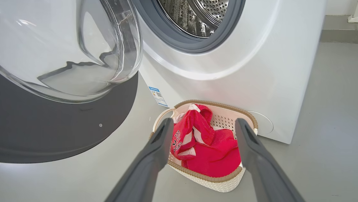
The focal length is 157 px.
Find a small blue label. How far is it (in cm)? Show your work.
Pixel: (158, 95)
Edges: (153, 87), (163, 106)
Apparent size = √((163 - 153)² + (106 - 87)²) = 21 px
Real size ≈ 10.6 cm
Depth = focal length · real size / apparent size = 157 · 10.6 / 21 = 79.2 cm
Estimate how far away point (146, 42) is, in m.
0.530
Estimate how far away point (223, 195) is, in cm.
42.9
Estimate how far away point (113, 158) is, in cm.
63.2
